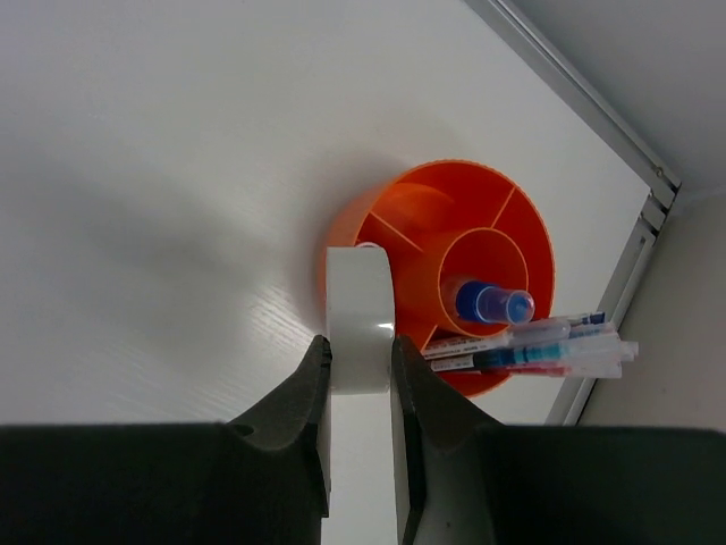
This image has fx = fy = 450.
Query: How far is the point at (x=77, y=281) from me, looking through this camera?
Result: 278 millimetres
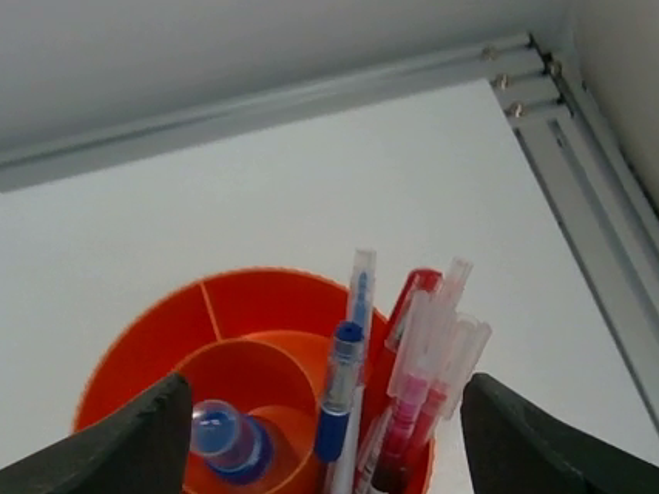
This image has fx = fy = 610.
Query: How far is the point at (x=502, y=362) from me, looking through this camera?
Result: 342 millimetres
